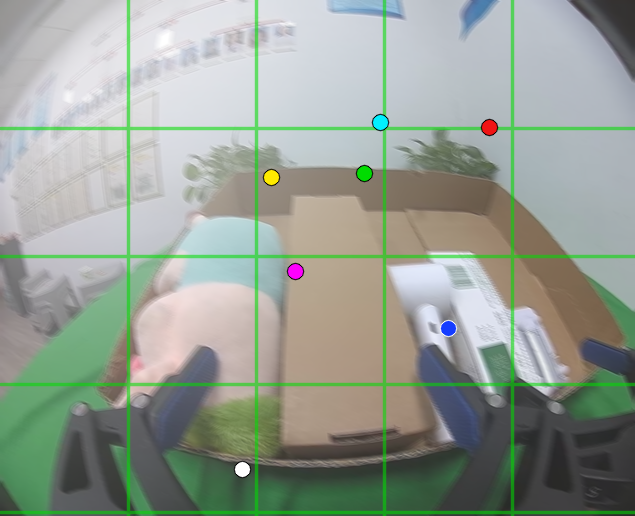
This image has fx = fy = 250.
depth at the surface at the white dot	0.119 meters
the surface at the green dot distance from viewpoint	0.363 meters
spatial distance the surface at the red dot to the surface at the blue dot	1.112 meters
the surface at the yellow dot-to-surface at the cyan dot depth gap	0.705 meters
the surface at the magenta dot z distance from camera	0.187 meters
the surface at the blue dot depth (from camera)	0.189 meters
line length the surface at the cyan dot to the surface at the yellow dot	0.968 meters
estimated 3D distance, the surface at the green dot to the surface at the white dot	0.387 meters
